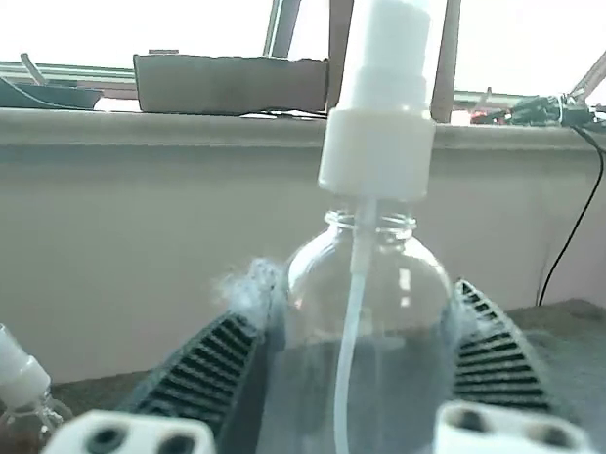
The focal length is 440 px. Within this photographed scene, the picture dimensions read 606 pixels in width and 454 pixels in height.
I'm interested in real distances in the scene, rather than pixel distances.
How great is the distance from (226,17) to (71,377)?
84.6 cm

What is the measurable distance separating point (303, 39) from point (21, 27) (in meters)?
0.693

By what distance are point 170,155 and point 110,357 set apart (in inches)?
8.45

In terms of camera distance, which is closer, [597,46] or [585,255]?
[585,255]

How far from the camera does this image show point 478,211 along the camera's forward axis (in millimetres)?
602

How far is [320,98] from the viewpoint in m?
0.444

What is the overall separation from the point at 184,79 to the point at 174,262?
7.18 inches

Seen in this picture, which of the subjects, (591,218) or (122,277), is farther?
(591,218)

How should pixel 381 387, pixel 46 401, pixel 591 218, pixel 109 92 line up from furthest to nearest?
pixel 109 92 > pixel 591 218 > pixel 46 401 > pixel 381 387

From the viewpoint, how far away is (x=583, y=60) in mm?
1053

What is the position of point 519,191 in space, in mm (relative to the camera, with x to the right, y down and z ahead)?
(304, -49, 622)

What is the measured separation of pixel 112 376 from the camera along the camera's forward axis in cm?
45.5

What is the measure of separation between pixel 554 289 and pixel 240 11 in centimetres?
87.6

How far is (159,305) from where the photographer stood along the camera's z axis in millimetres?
463

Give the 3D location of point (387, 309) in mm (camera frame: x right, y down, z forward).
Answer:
(18, 18, 96)

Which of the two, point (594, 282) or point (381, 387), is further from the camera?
point (594, 282)

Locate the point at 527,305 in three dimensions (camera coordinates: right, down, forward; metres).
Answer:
(0.338, 0.118, 0.669)

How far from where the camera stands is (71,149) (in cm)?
40.3

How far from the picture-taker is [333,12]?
0.499m

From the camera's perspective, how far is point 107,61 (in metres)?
0.773

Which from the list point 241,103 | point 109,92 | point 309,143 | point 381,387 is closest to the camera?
point 381,387

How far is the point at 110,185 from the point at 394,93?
38.7 centimetres

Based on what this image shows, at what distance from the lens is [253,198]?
0.480 m
